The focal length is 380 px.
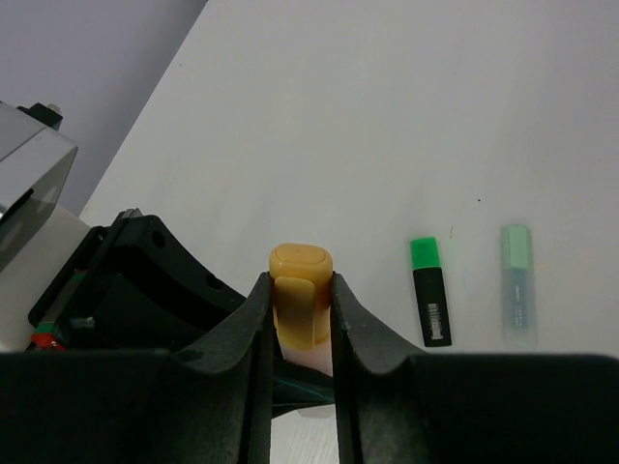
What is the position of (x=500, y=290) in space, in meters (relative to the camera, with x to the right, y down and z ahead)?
(0.179, 0.053, 0.350)

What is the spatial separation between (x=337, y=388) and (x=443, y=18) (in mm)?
543

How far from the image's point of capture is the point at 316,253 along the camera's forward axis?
13.6 cm

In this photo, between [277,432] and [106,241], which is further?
[277,432]

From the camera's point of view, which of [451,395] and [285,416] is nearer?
[451,395]

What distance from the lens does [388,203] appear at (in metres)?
0.420

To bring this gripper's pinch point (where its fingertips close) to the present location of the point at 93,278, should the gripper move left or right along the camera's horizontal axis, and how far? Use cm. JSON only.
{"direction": "left", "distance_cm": 7.4}

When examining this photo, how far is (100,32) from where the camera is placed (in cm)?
59.3

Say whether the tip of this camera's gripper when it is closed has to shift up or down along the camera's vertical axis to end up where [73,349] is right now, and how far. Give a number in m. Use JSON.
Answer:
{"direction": "down", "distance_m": 0.019}

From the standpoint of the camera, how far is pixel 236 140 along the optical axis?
0.530 m

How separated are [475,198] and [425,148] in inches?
3.33

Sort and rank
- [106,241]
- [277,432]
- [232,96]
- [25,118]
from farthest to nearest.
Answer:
1. [232,96]
2. [277,432]
3. [106,241]
4. [25,118]

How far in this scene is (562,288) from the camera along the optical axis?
0.335m

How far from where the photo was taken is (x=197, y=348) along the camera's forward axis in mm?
82

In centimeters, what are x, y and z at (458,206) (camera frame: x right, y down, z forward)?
(15.8, -2.8, 39.4)

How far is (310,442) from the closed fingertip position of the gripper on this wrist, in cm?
26.3

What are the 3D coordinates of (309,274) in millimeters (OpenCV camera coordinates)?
(0, 14, 131)

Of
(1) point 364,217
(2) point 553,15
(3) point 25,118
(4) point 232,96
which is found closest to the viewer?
(3) point 25,118

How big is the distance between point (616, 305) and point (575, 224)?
79mm

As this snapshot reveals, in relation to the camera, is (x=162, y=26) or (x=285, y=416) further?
(x=162, y=26)

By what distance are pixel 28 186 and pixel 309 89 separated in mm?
474

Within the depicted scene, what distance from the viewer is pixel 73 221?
0.490 ft

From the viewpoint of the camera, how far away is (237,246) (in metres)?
0.458

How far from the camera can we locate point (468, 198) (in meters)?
0.394

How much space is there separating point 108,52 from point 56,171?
0.626 metres

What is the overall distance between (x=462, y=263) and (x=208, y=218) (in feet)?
1.011

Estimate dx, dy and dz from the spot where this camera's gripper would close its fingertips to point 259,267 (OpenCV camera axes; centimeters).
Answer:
(-5.3, 1.9, 28.8)
